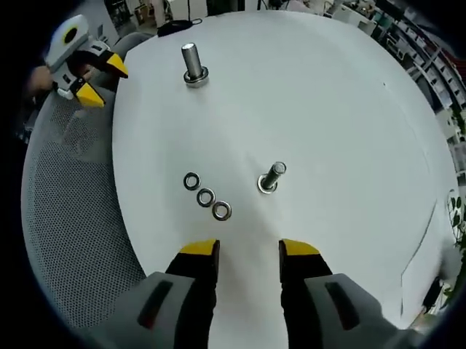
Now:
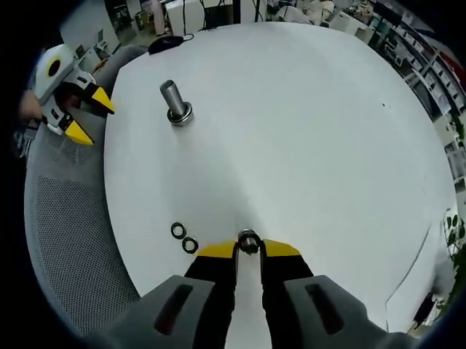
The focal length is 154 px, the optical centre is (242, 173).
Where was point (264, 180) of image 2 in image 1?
[280, 131]
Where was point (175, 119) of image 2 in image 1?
[191, 79]
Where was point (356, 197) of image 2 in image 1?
[366, 155]
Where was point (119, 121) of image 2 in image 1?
[130, 91]
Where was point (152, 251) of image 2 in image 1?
[160, 209]
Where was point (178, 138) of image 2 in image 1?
[193, 98]
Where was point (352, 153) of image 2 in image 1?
[357, 118]
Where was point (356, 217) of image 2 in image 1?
[368, 174]
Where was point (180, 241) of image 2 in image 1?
[195, 192]
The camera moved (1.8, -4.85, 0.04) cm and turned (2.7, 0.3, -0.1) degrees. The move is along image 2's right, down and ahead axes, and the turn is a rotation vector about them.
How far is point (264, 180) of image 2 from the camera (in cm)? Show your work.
Same point in image 1: (280, 131)
Lens distortion: small
Corrected for the turn = (280, 131) rotated by (-2.7, -0.3, 0.1) degrees = (279, 139)
Parallax in y = 139 − 180 = -41 px
Pixels from centre = 139 − 173 = -34 px
Depth = (focal length × move down − pixels from centre × move ahead) ÷ parallax = (154 × (-4.85) − (-34) × 0.04) ÷ (-41) = (-746.9 − (-1.36)) ÷ (-41) = -745.54 ÷ (-41) = 18.2 cm
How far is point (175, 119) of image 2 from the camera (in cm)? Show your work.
Same point in image 1: (191, 79)
Lens distortion: too large to triangulate
Estimated depth ≈ 18.2 cm
